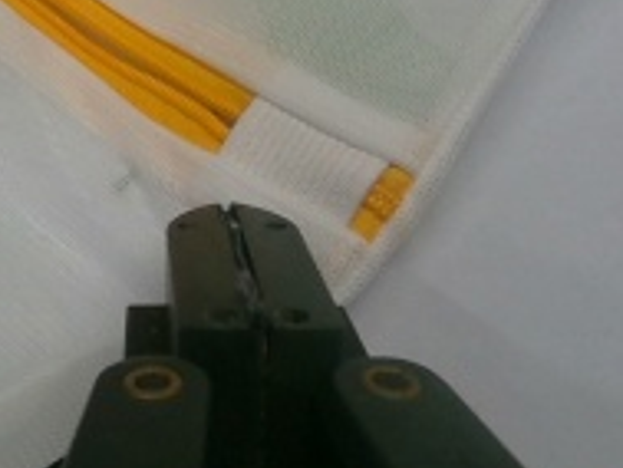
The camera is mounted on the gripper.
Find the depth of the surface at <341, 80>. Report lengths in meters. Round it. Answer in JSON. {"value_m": 0.11}
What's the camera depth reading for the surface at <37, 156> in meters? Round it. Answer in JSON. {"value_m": 0.12}
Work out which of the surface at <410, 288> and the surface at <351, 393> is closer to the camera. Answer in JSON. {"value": "surface at <351, 393>"}
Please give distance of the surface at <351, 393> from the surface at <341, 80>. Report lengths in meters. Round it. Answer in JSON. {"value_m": 0.06}
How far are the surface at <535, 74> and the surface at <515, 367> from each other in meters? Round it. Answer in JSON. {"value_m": 0.05}
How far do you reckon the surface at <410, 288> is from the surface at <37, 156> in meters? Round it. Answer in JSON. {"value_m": 0.06}
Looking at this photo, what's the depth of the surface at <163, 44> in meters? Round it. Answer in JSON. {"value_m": 0.13}
